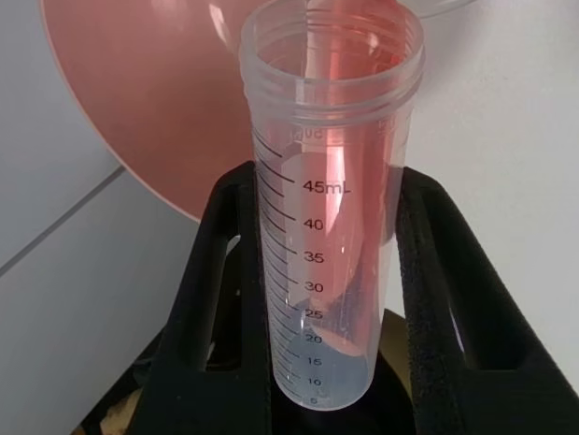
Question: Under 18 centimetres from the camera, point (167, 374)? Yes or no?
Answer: yes

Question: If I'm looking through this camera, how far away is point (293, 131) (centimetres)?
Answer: about 10.3 centimetres

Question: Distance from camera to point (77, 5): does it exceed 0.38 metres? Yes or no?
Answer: no

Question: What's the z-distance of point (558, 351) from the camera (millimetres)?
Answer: about 328 millimetres

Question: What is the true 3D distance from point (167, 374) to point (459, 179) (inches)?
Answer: about 9.2 inches

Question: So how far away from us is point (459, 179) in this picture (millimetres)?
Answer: about 289 millimetres

